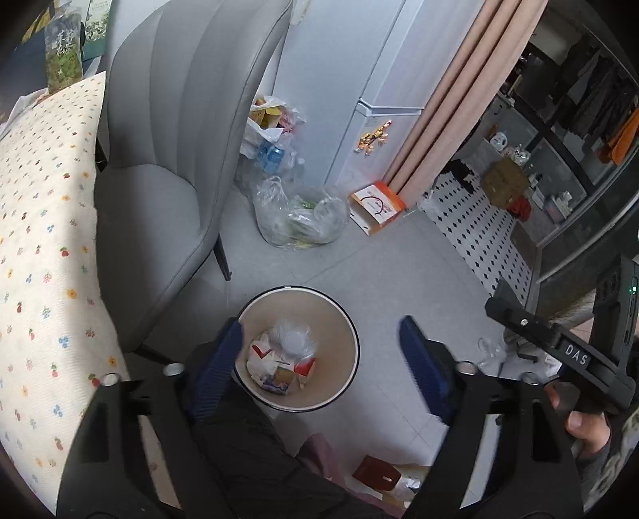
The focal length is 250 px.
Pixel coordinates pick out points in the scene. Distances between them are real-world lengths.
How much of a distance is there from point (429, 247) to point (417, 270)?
0.690 feet

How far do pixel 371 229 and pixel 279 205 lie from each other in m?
0.498

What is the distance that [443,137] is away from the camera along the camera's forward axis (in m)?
0.933

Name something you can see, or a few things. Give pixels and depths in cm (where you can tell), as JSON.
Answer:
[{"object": "round beige trash bin", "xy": [344, 319], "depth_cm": 48.0}, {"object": "orange box", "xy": [378, 208], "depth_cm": 115.8}, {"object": "flowered cloth", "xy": [44, 240]}, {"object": "grey chair", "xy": [160, 168], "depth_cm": 51.6}]

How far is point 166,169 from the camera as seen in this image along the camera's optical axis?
519mm

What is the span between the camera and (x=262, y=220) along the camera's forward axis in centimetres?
92.2

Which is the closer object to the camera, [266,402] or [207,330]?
[266,402]

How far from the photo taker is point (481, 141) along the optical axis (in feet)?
6.576

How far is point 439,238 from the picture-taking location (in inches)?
53.89

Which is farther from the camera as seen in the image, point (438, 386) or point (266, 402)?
point (266, 402)

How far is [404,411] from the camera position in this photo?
0.795 meters

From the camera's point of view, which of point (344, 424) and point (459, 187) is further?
point (459, 187)

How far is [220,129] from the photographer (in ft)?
1.038

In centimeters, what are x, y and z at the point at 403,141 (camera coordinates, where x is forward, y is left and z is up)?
(107.1, -41.5, 56.4)

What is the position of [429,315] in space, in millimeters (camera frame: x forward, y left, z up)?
(1060, -524, -284)

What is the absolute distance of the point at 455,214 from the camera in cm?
158.2

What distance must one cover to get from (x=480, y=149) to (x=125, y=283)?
2.965 meters

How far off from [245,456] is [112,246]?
1.520 feet
